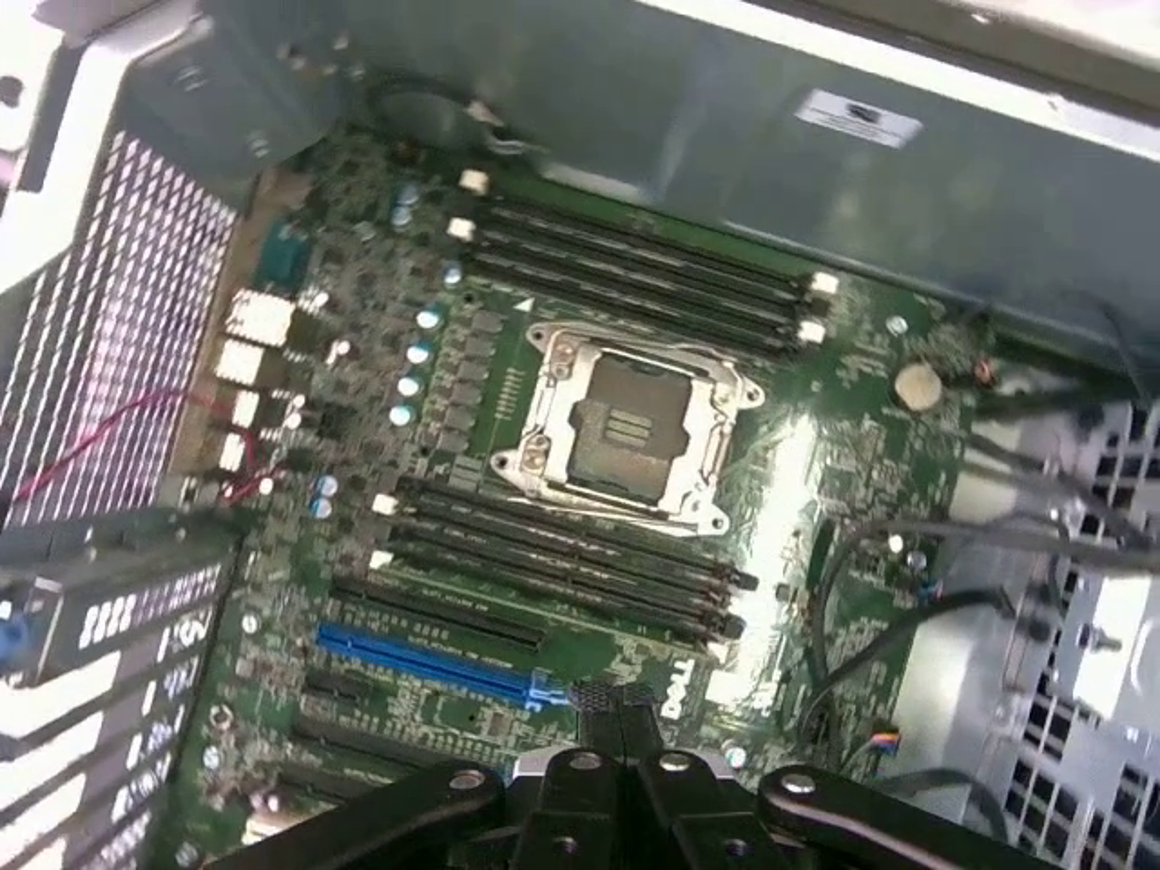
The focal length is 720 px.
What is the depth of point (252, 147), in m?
0.233
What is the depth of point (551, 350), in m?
0.302
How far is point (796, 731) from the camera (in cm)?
30.5
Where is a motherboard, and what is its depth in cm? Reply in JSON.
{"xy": [573, 430], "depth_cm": 29.8}
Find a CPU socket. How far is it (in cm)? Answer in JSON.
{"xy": [629, 421], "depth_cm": 30.3}
